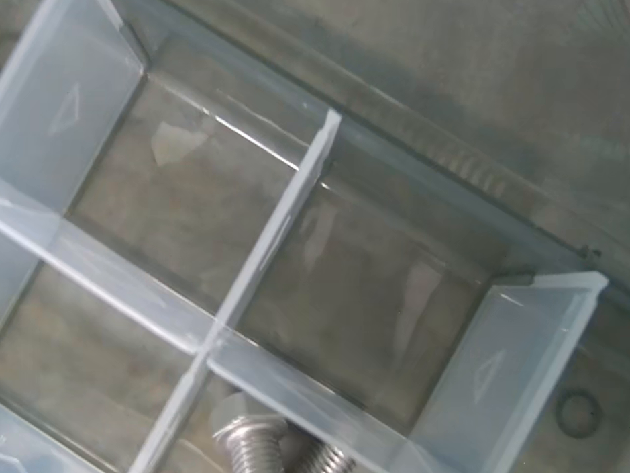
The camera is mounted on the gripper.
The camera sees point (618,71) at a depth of 18.1 cm.
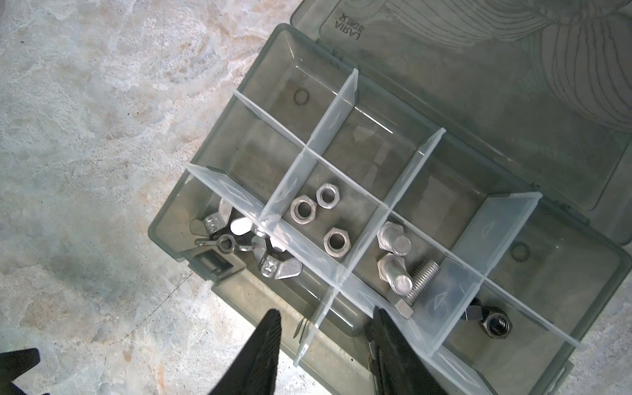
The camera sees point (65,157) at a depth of 24.7 cm.
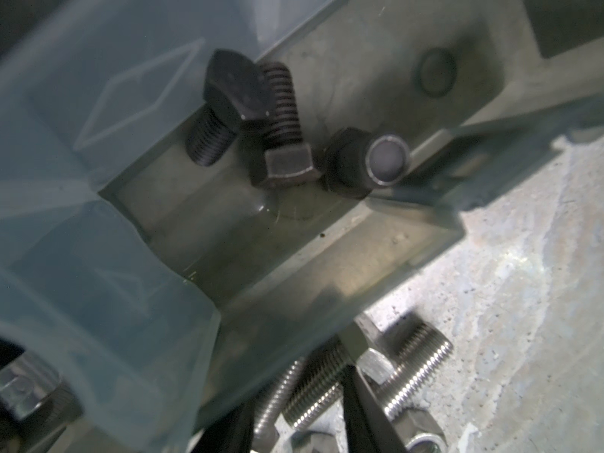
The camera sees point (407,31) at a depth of 9.2 cm.
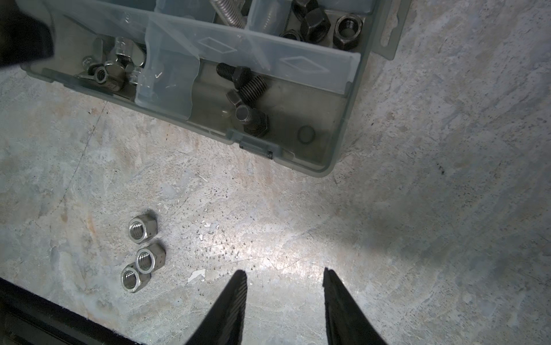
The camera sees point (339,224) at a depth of 16.3 cm.
